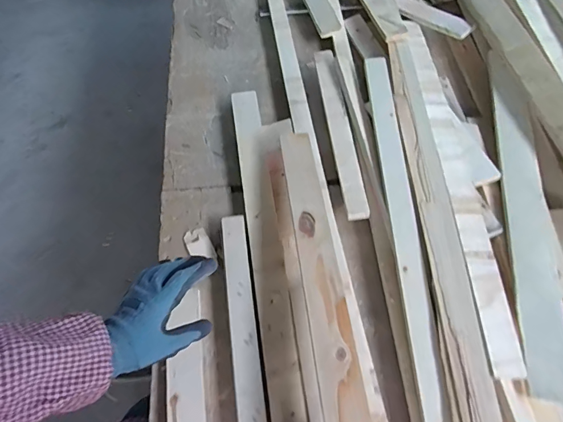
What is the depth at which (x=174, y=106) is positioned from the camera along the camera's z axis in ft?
2.590

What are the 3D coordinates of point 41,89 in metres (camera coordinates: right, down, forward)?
(-0.998, -0.506, 1.614)

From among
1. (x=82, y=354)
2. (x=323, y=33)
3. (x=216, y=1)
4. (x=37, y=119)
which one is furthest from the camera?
(x=37, y=119)

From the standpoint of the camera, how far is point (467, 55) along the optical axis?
0.843 metres

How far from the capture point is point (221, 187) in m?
0.702

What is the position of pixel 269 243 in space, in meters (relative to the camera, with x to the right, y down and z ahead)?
(-0.020, 0.052, 0.622)

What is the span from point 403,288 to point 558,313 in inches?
8.24

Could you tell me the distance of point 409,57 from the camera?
782 millimetres

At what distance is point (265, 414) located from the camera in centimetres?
49.9

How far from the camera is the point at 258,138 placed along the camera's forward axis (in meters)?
0.727

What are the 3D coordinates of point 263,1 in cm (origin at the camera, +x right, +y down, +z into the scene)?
(-4.3, -50.7, 94.0)

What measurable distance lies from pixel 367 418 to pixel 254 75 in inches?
26.64

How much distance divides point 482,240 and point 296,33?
61.7 cm

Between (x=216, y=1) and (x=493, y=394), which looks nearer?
(x=493, y=394)

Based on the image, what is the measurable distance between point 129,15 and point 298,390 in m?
1.891

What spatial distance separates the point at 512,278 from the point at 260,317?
37.9 cm

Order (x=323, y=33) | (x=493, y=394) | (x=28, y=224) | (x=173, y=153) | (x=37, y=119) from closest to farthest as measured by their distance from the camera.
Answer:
1. (x=493, y=394)
2. (x=173, y=153)
3. (x=323, y=33)
4. (x=28, y=224)
5. (x=37, y=119)

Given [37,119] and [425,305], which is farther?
[37,119]

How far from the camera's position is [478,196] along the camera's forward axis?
25.13 inches

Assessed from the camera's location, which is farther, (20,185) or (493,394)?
(20,185)

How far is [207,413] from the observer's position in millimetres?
537

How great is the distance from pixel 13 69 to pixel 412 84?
168.5cm

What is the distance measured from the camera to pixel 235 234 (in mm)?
623
